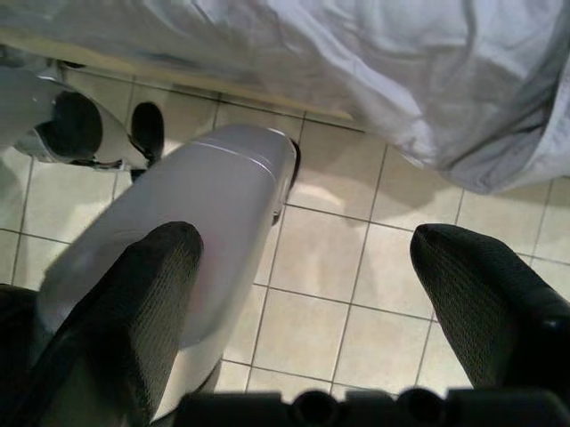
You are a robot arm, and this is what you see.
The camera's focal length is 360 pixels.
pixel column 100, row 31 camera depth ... 386 mm
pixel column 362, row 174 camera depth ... 722 mm
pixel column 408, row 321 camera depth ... 767 mm
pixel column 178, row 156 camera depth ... 217 mm
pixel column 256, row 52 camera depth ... 359 mm
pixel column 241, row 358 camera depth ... 792 mm
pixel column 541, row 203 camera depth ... 717 mm
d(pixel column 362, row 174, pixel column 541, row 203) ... 367 mm
